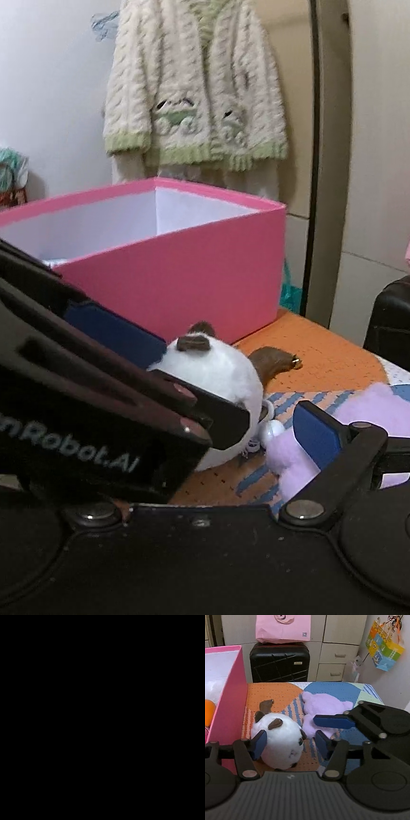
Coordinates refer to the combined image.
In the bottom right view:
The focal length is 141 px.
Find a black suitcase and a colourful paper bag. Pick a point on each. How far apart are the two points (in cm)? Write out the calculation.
Black suitcase: at (280, 662), depth ≈ 78.0 cm
Colourful paper bag: at (384, 646), depth ≈ 60.1 cm
Offset across the image ≈ 58.0 cm
Depth offset = 78.0 − 60.1 = 17.9 cm
Straight-line distance = √(offset across the image² + depth offset²) = √(58.0² + 17.9²) = 60.7 cm
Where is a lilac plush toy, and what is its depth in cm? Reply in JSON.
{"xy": [324, 704], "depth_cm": 24.5}
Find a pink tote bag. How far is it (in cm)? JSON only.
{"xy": [283, 621], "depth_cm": 70.9}
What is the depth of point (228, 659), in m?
0.250
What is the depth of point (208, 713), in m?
0.195
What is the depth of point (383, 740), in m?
0.110
